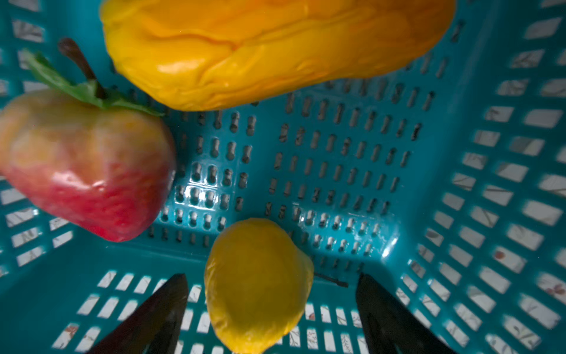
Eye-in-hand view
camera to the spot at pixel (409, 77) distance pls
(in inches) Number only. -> 4.0
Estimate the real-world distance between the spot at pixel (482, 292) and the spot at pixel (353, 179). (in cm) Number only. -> 7.3
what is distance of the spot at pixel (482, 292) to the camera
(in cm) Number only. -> 9.0
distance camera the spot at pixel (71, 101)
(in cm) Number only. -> 6.9
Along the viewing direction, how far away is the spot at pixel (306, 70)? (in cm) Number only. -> 6.8
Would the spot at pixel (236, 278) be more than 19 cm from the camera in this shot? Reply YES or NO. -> NO
